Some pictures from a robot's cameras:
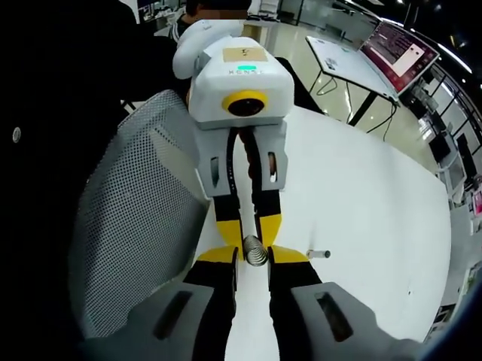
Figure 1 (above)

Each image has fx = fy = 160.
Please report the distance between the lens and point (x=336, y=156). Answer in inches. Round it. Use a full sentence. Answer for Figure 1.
The distance from the camera to point (x=336, y=156) is 13 inches.
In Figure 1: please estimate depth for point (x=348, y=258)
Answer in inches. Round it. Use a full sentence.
The distance from the camera to point (x=348, y=258) is 9 inches.
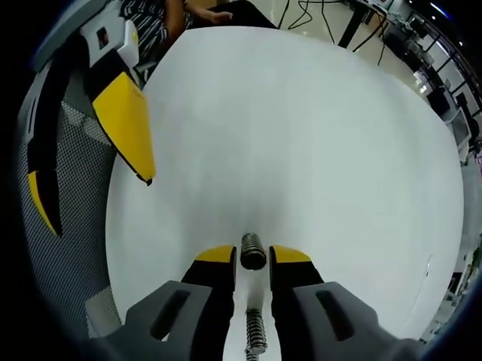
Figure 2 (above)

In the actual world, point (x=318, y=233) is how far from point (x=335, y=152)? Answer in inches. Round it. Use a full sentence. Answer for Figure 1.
A string stretched from point (x=318, y=233) to point (x=335, y=152) would measure 8 inches.
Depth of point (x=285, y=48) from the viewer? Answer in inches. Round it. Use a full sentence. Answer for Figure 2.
In camera coordinates, point (x=285, y=48) has a depth of 8 inches.
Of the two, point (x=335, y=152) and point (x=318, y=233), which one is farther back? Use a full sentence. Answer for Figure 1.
Looking at point (x=335, y=152) and point (x=318, y=233), the one further back is point (x=335, y=152).
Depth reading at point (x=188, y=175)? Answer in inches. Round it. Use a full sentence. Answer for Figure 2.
Point (x=188, y=175) sits 6 inches from the camera.
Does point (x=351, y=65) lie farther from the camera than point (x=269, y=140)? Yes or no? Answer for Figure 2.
Yes
